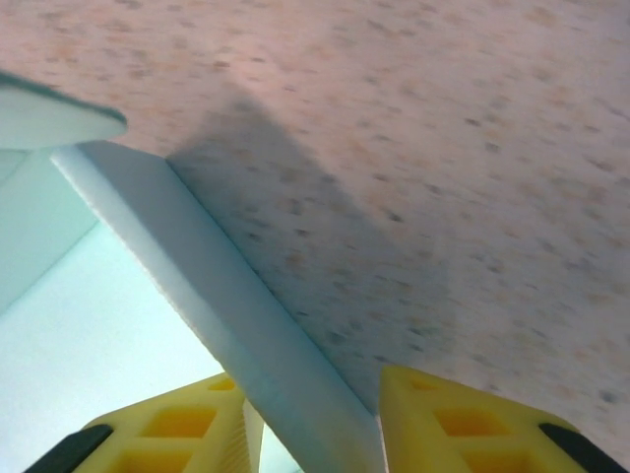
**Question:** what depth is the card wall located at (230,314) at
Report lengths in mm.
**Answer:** 80

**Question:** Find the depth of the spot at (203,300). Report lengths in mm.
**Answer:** 74

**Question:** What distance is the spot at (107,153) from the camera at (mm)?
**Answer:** 83

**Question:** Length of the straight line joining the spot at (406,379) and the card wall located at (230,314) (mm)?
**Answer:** 39

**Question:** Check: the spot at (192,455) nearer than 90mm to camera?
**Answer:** yes

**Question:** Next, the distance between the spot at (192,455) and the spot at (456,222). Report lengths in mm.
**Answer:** 83

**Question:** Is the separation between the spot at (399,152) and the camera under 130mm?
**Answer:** yes

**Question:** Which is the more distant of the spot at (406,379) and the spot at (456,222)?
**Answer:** spot at (456,222)

